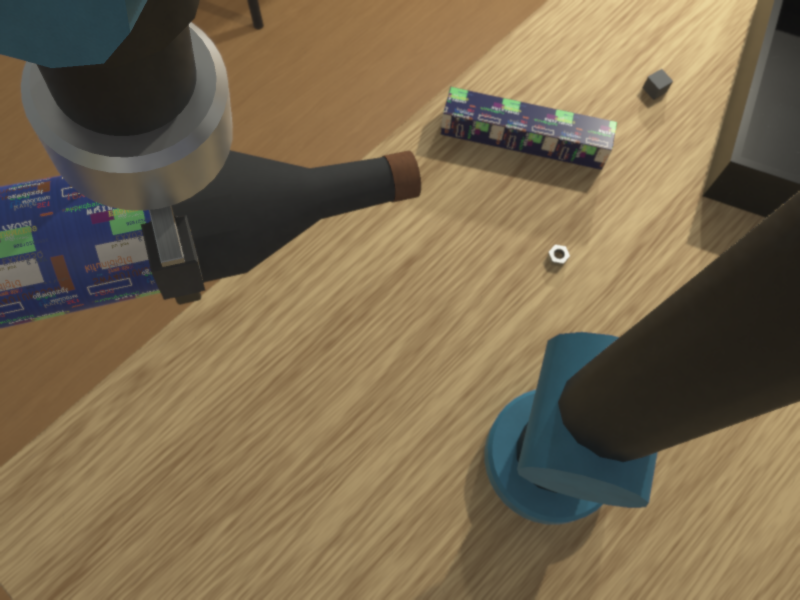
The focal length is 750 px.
* **farther from viewpoint the bottle seen at [226, 220] vs the nut seen at [561, 251]:** the nut
* **the spot at [457, 69] z distance from camera:** 196.3 cm
* **Euclidean distance the bottle seen at [226, 220] to the box seen at [528, 128]:** 48.8 cm
* **depth at the spot at [567, 264]:** 80.1 cm
